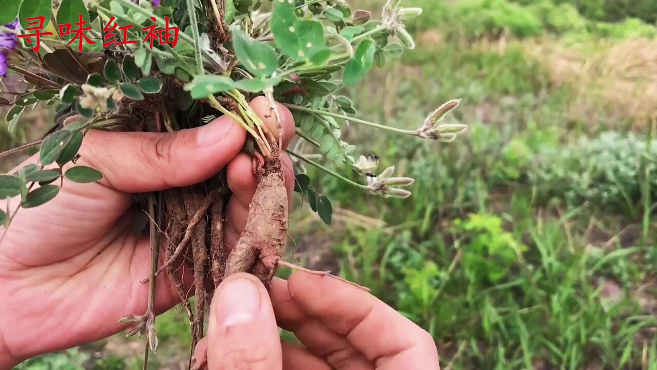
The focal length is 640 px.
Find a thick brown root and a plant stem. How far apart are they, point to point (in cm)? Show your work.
Thick brown root: at (198, 259), depth ≈ 21.4 cm
Plant stem: at (350, 119), depth ≈ 20.0 cm
Offset across the image ≈ 6.7 cm
Depth offset = 21.4 − 20.0 = 1.4 cm
Straight-line distance = √(offset across the image² + depth offset²) = √(6.7² + 1.4²) = 6.8 cm
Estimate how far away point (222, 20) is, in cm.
18.8
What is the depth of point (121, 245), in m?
0.247
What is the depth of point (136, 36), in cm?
16.7
